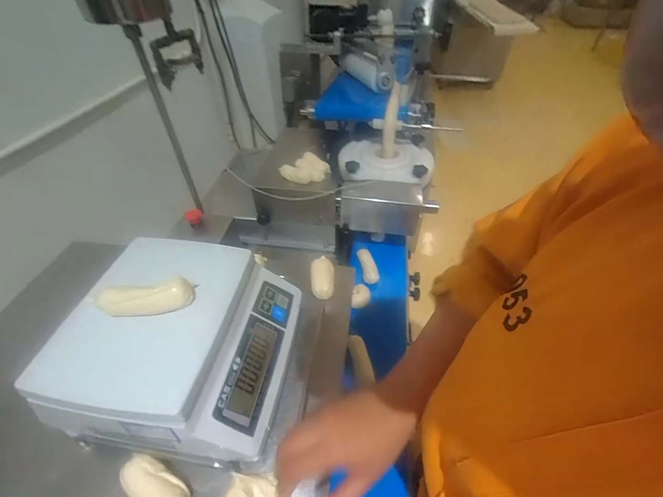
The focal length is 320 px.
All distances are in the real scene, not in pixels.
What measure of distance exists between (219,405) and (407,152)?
806 mm

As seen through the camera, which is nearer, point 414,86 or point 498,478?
point 498,478

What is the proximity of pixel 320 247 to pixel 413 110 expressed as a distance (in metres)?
0.477

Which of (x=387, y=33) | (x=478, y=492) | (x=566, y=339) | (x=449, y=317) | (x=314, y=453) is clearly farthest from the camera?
(x=387, y=33)

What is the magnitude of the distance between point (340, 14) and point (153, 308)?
136.1 centimetres

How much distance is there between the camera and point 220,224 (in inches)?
31.18

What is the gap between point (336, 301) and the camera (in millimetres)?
582

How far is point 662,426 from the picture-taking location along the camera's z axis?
13.6 cm

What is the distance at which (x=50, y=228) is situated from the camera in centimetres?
95.3

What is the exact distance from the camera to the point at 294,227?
93.5cm

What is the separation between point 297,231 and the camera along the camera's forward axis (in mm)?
942

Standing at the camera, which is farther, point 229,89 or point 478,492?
point 229,89

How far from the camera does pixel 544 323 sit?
0.203 m

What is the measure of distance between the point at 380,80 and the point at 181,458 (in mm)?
1016

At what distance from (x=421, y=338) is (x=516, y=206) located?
0.588 feet

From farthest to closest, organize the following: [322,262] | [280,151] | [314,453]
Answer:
1. [280,151]
2. [322,262]
3. [314,453]

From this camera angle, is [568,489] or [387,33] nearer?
[568,489]

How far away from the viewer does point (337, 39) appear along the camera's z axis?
3.702 feet

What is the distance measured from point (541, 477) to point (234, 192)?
3.468 ft

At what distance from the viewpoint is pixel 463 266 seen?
409 millimetres

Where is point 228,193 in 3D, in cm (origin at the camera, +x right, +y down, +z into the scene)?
(-35.0, -18.6, 108.0)

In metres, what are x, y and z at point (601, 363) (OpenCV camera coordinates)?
(0.138, 0.059, 0.163)

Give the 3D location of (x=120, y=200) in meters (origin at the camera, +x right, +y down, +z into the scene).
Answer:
(-0.668, -0.152, 1.009)
